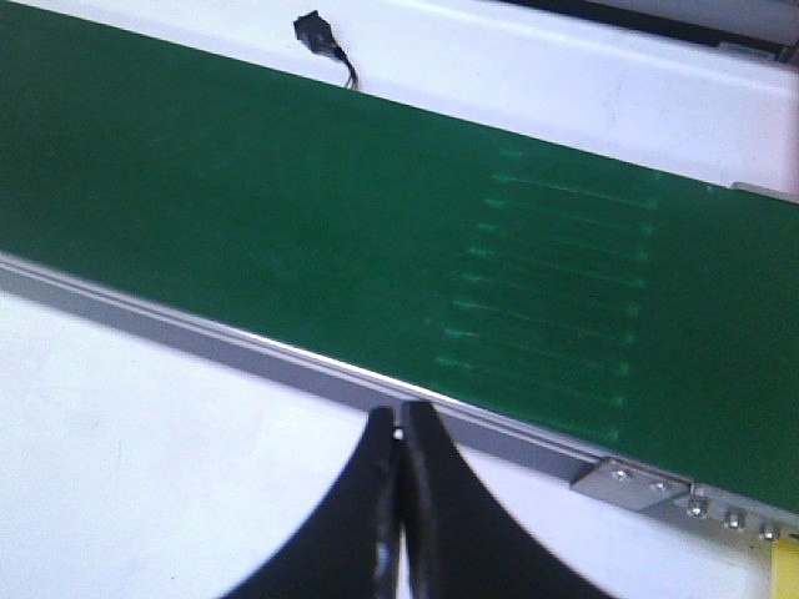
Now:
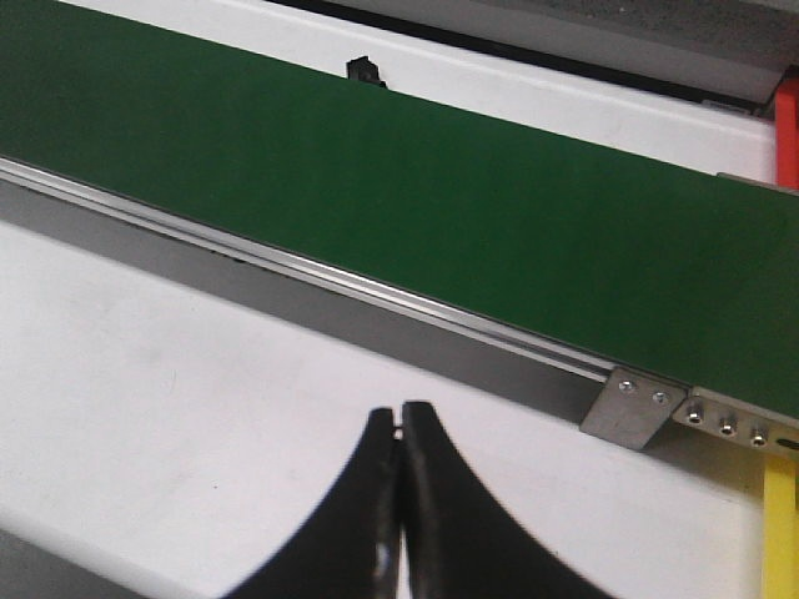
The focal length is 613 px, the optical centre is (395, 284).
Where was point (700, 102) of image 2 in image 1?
[717, 46]
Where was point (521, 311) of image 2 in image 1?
[499, 391]
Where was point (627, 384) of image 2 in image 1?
[621, 474]
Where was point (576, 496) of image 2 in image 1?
hidden
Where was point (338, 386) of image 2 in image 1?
[303, 449]
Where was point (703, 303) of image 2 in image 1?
[712, 367]
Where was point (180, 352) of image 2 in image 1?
[124, 417]
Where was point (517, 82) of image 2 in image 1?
[500, 33]
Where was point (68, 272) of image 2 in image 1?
out of view
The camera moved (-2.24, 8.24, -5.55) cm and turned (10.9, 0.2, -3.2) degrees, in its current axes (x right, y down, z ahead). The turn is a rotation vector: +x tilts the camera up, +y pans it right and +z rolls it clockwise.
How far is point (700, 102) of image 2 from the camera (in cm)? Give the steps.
Match in image 1: (717, 46)
Lens distortion: small
With the camera's turn undone = (717, 46) rotated by (-10.9, -0.2, 3.2) degrees = (707, 190)
Disparity in y = 190 - 102 = 88 px
Pixels from centre = 190 - 284 = -94 px
Depth = (focal length · move down - pixels from centre · move ahead) / disparity = (613 · 8.24 - (-94) · (-5.55)) / 88 = (5051.12 - 521.7) / 88 = 4529.42 / 88 = 51.5 cm
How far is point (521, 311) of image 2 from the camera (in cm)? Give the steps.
Match in image 1: (499, 391)
Lens distortion: small
With the camera's turn undone = (499, 391) rotated by (-10.9, -0.2, 3.2) degrees = (493, 523)
Disparity in y = 523 - 311 = 212 px
Pixels from centre = 523 - 284 = 239 px
Depth = (focal length · move down - pixels from centre · move ahead) / disparity = (613 · 8.24 - 239 · (-5.55)) / 212 = (5051.12 - (-1326.45)) / 212 = 6377.57 / 212 = 30.1 cm
